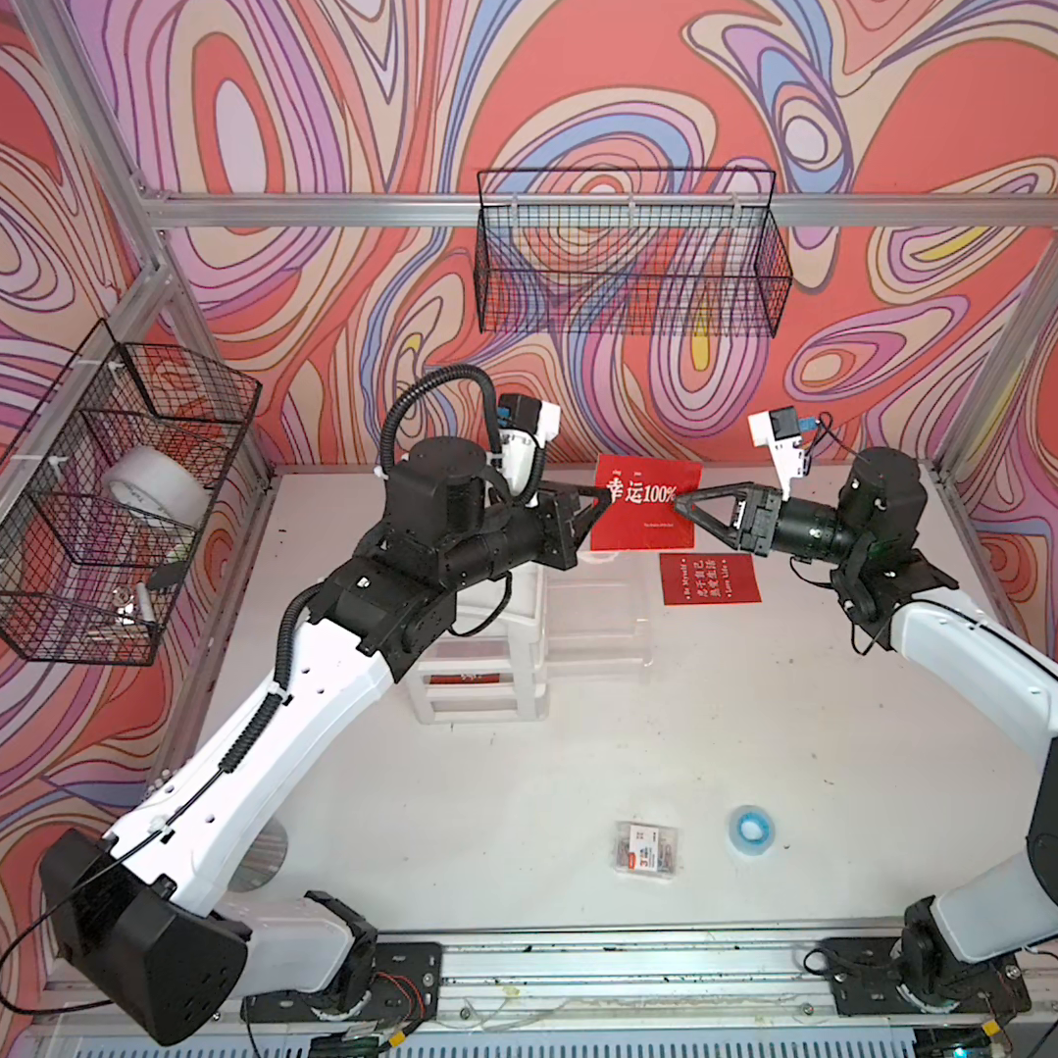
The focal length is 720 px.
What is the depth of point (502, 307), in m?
1.05
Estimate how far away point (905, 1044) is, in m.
0.72
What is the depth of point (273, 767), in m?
0.43
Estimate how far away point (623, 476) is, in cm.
68.9
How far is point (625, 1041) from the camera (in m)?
0.72
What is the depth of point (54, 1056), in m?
0.71
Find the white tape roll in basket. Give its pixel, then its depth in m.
(138, 477), 0.767 m
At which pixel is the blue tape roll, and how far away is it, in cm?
(753, 829), 85.1 cm
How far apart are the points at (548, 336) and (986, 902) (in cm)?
86.3
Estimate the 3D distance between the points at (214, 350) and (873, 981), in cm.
116.4
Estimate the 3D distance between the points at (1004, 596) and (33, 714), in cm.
129.0
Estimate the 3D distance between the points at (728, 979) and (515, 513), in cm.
55.8
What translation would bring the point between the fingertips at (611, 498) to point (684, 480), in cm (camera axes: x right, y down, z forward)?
8.2, -2.3, 7.6
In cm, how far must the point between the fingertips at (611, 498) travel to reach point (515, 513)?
12.0
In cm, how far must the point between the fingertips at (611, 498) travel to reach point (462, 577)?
18.2
